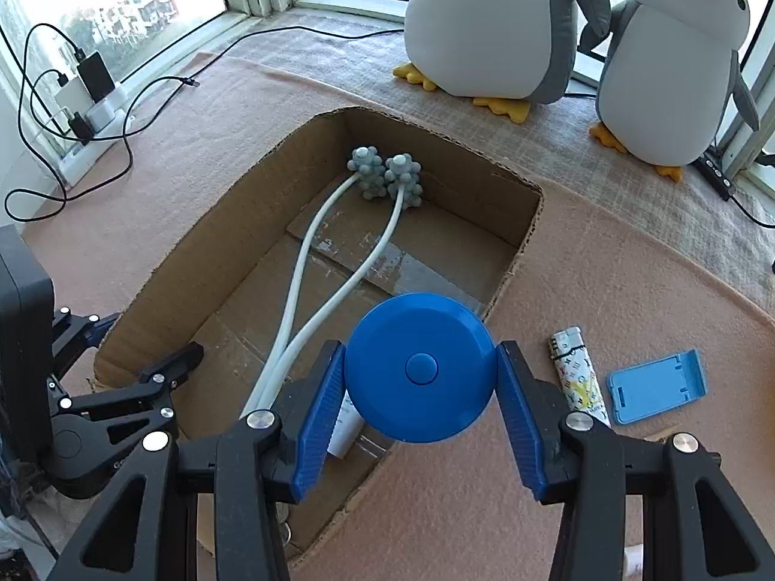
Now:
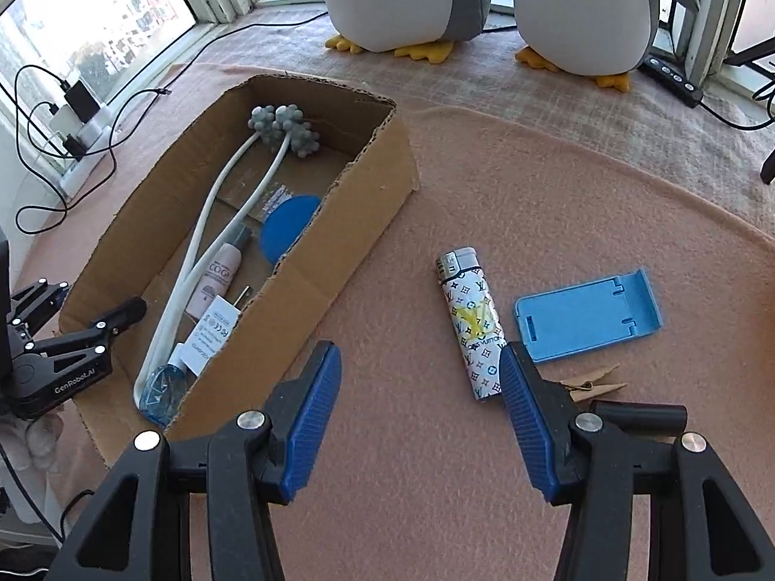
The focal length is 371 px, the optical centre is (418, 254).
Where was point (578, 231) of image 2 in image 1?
[650, 315]
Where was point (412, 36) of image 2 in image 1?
[496, 90]
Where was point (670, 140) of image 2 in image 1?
[711, 233]
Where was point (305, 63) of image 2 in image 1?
[371, 89]
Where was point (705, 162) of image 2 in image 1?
[734, 254]
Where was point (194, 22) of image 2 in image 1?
[225, 8]
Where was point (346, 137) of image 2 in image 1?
[452, 196]
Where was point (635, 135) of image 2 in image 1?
[687, 227]
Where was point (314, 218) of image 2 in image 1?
[491, 310]
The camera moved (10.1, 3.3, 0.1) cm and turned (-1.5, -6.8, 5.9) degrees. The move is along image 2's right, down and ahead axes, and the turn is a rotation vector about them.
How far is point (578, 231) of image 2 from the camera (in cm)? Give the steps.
In image 1: (650, 315)
Lens distortion: too large to triangulate
Depth by eye ≈ 20.5 cm
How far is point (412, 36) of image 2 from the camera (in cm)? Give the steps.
In image 1: (496, 90)
Lens distortion: too large to triangulate
Depth by eye ≈ 30.5 cm
